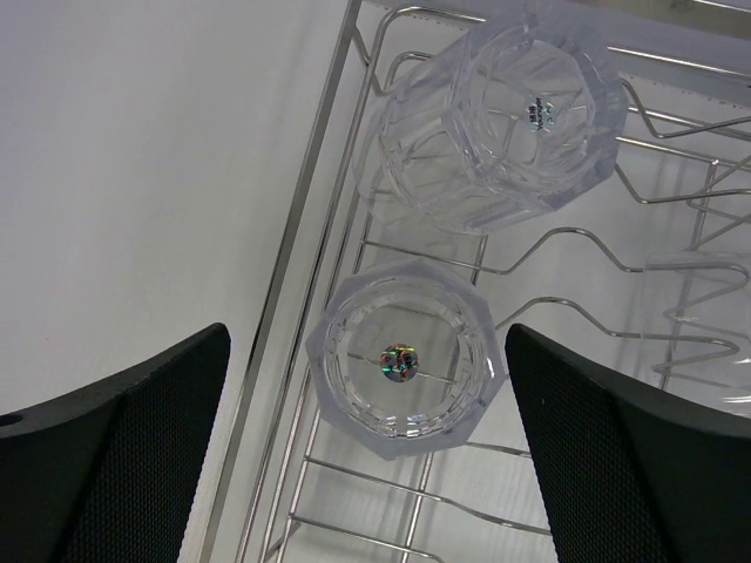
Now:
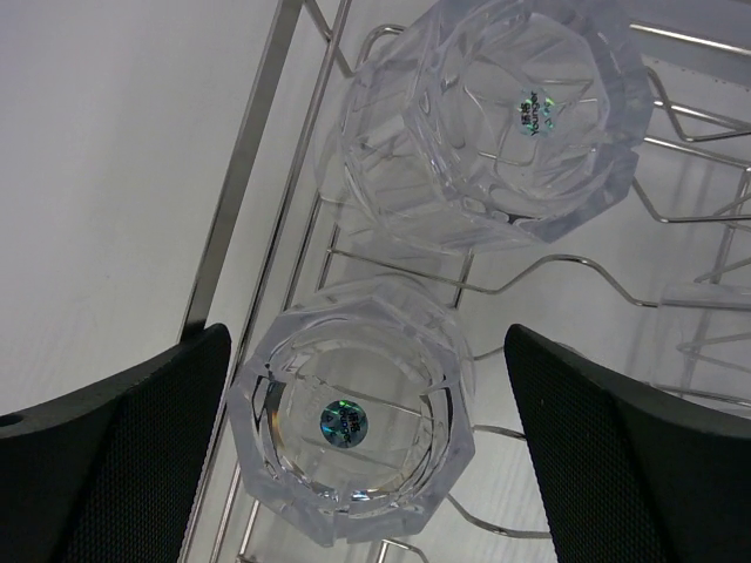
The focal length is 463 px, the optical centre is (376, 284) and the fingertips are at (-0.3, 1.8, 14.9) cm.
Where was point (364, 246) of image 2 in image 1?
[393, 235]
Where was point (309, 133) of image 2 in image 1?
[352, 144]
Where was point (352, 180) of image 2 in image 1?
[392, 176]
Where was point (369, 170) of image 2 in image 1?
[407, 166]
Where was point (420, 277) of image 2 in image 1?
[440, 261]
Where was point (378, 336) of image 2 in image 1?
[424, 291]
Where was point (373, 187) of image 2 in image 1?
[412, 178]
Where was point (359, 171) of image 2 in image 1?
[399, 167]
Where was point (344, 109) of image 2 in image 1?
[382, 122]
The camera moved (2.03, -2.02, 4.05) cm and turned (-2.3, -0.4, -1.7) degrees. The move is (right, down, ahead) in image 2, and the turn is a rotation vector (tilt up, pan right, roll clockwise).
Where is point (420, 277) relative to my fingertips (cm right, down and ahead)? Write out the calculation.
Match in image 1: (440, 261)
Lens distortion: small
Without the rotation = (440, 261) rotated by (2.3, 0.4, 1.7) degrees = (444, 244)
Parallax in y = 244 - 277 = -33 px
Pixels from centre = 244 - 284 = -40 px
Depth = (focal length * move down - pixels from centre * move ahead) / parallax = (463 * (-2.02) - (-40) * 4.05) / (-33) = (-935.26 - (-162)) / (-33) = -773.26 / (-33) = 23.4 cm
Right of the camera = (x - centre x) * depth / focal length = (420 - 376) * 23.4 / 463 = 2.2 cm
Down from the camera = (y - centre y) * depth / focal length = (277 - 284) * 23.4 / 463 = -0.4 cm
From the fingertips = (right, down, depth) - fingertips = (2.2, -0.4, 23.4) - (-0.3, 1.8, 14.9) = (2.5, -2.2, 8.5) cm
Is that point where the fingertips would close? no
